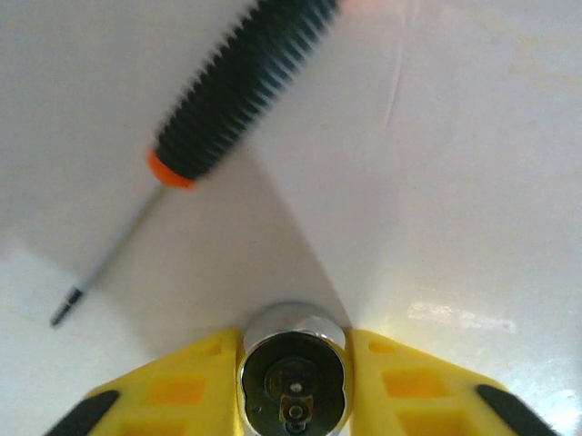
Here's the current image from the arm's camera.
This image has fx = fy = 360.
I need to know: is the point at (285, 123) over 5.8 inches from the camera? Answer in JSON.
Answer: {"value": false}
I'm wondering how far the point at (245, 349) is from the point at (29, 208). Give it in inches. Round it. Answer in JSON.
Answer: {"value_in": 2}
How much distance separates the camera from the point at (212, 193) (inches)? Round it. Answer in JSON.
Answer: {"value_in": 3}
